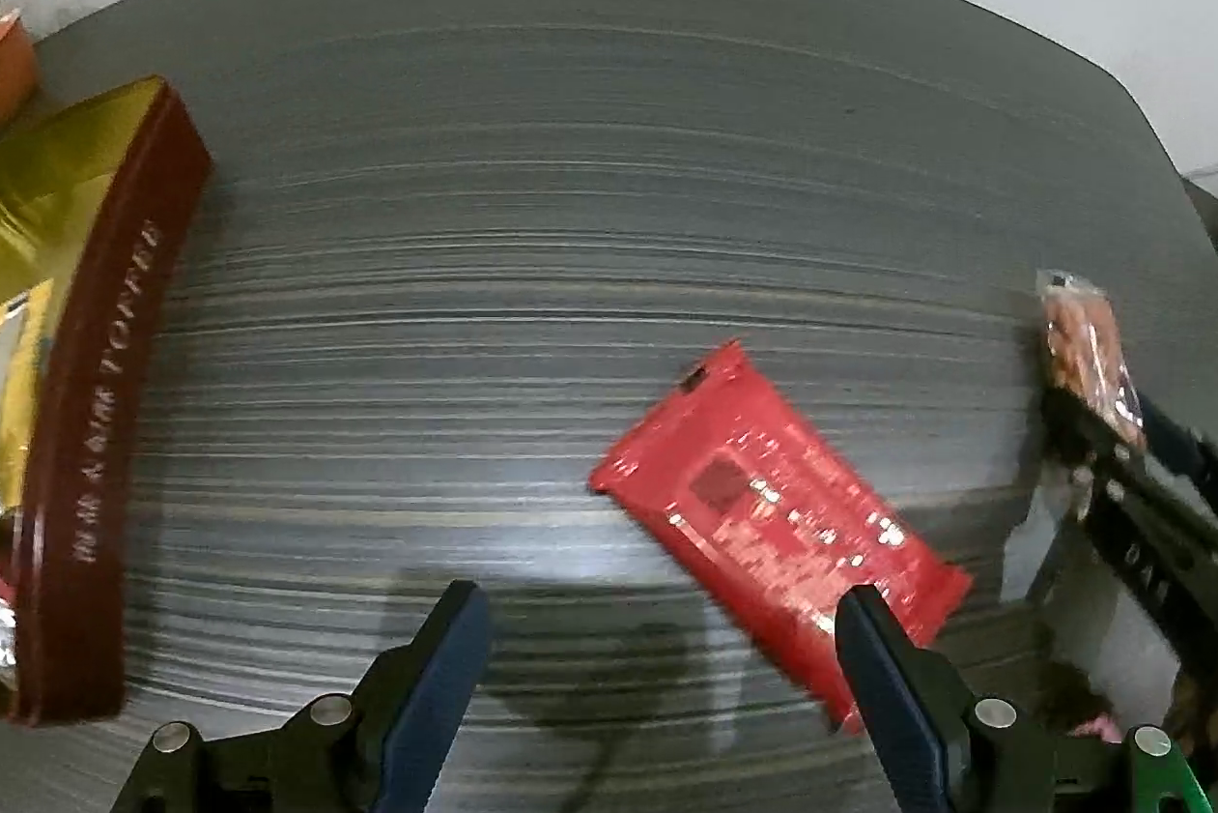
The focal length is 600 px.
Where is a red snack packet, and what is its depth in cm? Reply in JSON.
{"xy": [775, 524], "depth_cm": 15.2}
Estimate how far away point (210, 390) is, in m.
0.15
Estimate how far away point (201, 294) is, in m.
0.16
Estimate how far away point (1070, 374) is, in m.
0.19
